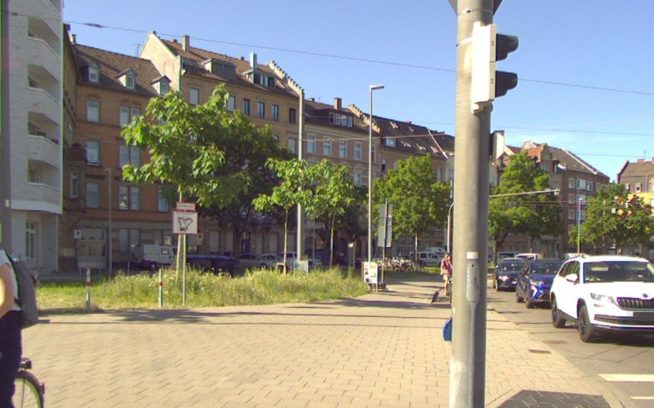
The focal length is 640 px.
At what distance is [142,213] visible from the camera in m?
59.4

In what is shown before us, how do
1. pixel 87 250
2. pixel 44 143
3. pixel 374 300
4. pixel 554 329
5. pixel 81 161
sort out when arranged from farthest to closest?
pixel 87 250 > pixel 81 161 > pixel 44 143 > pixel 374 300 > pixel 554 329

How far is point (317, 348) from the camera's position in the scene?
9.61 m

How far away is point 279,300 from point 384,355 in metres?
9.70

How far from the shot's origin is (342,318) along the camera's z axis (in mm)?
14148

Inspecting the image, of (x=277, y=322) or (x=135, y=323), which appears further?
(x=277, y=322)

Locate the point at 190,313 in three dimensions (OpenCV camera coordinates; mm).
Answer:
(-3093, 2361, 14206)

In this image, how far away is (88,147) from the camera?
56.3 m

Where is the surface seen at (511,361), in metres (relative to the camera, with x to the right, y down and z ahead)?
(2.66, 2.21, 9.33)

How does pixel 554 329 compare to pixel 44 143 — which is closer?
pixel 554 329

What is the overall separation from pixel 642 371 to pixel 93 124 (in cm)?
5442

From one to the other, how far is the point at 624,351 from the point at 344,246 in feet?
223

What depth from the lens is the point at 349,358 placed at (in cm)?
882

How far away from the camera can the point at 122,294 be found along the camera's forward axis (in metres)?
18.3

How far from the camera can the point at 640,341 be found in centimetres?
1219

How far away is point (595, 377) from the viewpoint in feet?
28.0

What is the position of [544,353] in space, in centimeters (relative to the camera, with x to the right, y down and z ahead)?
(342, 229, 1019)

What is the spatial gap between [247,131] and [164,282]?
94.0 ft

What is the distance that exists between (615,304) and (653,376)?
137 inches

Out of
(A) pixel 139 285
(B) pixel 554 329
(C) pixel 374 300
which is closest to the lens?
(B) pixel 554 329

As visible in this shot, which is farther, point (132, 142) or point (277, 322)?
point (132, 142)

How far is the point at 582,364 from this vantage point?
9392 mm

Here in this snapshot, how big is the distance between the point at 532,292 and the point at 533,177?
180 ft
